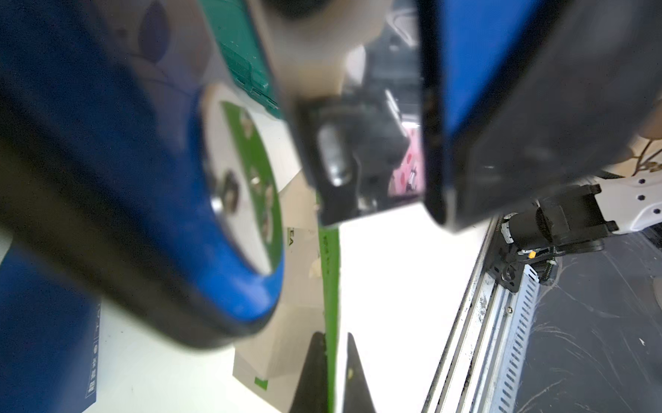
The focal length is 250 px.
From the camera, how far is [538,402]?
14.83 inches

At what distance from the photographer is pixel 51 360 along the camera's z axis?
0.182 metres

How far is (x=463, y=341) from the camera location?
0.370m

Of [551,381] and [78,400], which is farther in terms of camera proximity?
[551,381]

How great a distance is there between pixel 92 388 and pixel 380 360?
0.296m

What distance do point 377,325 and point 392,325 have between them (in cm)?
2.4

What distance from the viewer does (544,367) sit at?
0.398 metres

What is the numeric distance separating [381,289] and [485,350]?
188mm

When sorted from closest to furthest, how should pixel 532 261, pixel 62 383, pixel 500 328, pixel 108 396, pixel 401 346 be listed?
pixel 62 383
pixel 108 396
pixel 401 346
pixel 500 328
pixel 532 261

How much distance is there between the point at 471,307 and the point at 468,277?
1.73 inches

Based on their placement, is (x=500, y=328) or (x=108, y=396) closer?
(x=108, y=396)

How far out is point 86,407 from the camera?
0.716 feet

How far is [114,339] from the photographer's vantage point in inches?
9.88

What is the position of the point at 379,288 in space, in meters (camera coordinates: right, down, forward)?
(0.069, 0.109, 0.355)

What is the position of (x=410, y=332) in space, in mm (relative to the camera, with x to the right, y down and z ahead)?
(112, 166, 350)

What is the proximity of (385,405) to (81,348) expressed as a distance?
1.046ft

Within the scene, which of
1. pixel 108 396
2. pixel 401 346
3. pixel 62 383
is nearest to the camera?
pixel 62 383

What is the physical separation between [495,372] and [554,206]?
24.6 cm

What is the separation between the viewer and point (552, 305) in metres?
0.442

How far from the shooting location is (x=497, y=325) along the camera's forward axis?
0.394 m

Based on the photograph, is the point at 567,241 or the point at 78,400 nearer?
the point at 78,400

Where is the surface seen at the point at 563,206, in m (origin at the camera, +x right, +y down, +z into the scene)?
(0.334, 0.000, 0.353)

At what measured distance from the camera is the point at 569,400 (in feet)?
1.295
